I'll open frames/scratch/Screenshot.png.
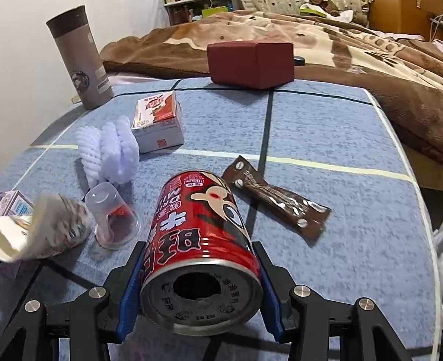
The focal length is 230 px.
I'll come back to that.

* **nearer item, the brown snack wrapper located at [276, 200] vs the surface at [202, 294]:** the surface at [202, 294]
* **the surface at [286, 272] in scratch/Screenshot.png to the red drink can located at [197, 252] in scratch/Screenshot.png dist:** 4 centimetres
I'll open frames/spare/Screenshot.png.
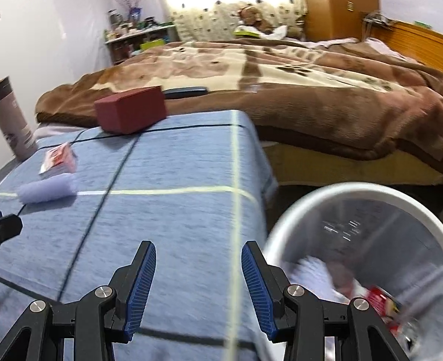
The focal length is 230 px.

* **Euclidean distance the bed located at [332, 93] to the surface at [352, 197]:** 44 centimetres
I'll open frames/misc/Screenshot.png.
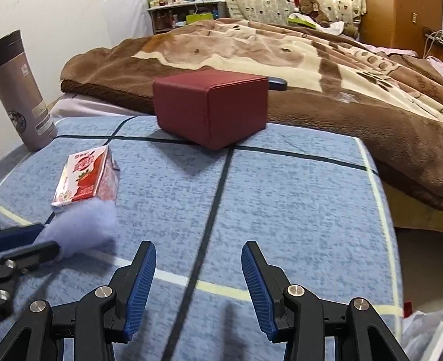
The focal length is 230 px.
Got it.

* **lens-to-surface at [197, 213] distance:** 19 centimetres
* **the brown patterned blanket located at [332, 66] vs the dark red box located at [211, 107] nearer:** the dark red box
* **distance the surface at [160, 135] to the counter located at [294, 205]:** 18 centimetres
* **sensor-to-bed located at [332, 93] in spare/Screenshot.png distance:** 55 centimetres
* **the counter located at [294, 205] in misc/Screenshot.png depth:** 19 centimetres
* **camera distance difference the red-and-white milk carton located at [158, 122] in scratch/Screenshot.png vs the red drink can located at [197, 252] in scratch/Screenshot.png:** 14 centimetres
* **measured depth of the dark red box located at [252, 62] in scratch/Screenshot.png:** 27 centimetres
